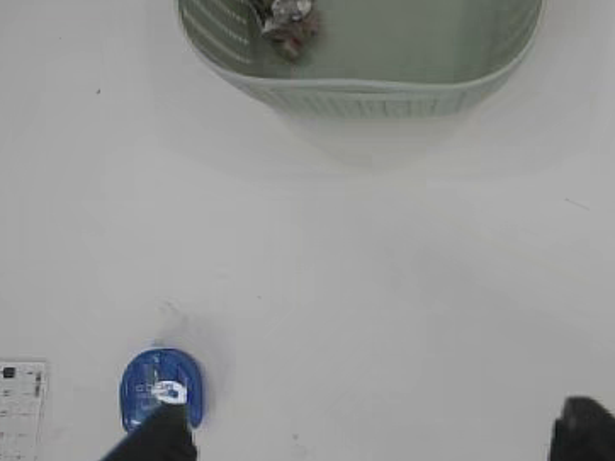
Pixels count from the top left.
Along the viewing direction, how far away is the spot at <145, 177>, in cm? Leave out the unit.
43.3
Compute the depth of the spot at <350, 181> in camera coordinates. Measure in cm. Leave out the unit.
41.8
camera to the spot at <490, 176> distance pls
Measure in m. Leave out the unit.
0.409
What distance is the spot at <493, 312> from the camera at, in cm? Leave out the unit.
40.0
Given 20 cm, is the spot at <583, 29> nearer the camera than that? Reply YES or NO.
NO
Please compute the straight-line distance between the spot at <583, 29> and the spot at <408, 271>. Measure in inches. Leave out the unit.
5.9
